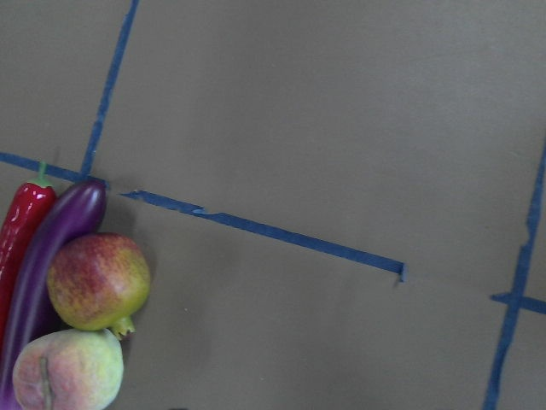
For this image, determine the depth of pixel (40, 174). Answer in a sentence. From where the picture was taken, pixel (40, 174) is about 39.3 cm away.
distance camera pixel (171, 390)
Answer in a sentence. The distance from the camera to pixel (171, 390) comes out to 35.8 cm.
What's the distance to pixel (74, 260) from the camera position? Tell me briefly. The z-distance from the camera to pixel (74, 260) is 32.6 cm.
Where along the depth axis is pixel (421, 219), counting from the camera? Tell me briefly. Pixel (421, 219) sits 33.9 cm from the camera.
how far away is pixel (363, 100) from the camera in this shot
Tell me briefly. The distance between the lens and pixel (363, 100) is 35.5 cm.
